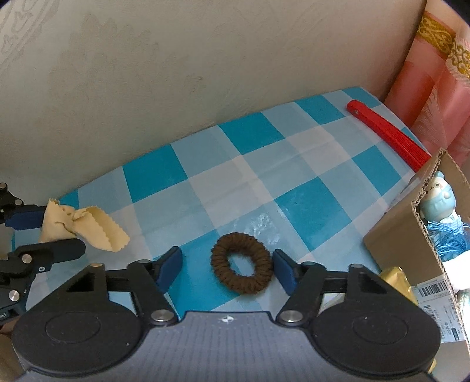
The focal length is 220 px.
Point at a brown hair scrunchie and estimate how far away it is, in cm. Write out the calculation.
Position in the image: (245, 244)
Edges: (215, 243), (268, 283)
Apparent size = √((268 − 215)² + (283 − 243)²) = 66 px
Physical size ≈ 4.7 cm
Distance = focal length × physical size ÷ apparent size = 220 × 4.7 ÷ 66 = 15.7 cm
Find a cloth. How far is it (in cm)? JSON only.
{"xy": [64, 222], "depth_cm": 11.0}
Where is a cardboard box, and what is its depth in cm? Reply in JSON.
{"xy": [399, 240], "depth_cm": 12.5}
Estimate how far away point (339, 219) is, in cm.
18.0
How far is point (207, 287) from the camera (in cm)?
15.2
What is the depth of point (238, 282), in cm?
14.2
